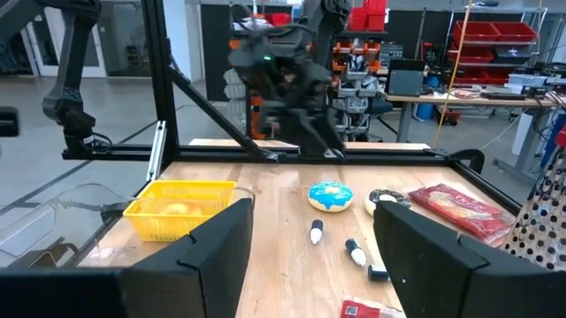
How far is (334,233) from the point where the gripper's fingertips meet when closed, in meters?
0.384

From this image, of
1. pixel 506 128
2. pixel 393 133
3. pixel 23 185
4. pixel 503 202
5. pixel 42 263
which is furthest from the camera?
pixel 506 128

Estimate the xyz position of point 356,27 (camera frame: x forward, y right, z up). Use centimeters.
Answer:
(209.9, 53.6, 97.8)

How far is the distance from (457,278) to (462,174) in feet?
2.441

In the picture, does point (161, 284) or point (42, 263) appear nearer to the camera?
point (161, 284)

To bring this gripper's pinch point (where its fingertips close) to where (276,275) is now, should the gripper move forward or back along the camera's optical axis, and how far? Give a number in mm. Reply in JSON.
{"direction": "forward", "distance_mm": 275}

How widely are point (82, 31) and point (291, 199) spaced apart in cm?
60.2

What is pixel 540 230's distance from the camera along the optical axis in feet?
1.106

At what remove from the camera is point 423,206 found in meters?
0.556

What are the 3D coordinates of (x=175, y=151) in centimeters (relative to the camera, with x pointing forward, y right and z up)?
(72.0, -27.5, 2.1)

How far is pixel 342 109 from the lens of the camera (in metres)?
2.333

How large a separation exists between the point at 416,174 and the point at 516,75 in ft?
8.152

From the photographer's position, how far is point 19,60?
4797 millimetres

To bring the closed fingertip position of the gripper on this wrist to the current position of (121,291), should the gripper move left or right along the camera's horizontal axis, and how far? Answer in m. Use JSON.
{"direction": "left", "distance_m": 0.031}

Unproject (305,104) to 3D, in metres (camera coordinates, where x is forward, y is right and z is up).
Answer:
(0.447, 0.033, 0.086)

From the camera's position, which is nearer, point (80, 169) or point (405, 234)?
point (405, 234)

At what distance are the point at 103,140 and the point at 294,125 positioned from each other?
0.596 meters

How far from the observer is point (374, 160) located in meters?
0.736

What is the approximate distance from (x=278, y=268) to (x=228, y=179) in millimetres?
295

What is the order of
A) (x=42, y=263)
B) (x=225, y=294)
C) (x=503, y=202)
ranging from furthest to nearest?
1. (x=503, y=202)
2. (x=42, y=263)
3. (x=225, y=294)

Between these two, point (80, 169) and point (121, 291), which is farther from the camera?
point (80, 169)

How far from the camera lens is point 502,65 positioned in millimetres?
3738

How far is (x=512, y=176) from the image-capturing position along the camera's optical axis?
8.614 feet

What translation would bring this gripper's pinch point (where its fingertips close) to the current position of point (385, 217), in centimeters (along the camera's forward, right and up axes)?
(-1.4, 2.3, -0.1)

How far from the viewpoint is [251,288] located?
36.2 cm

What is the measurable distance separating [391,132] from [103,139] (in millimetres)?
3189

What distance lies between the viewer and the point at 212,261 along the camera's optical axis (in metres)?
0.065
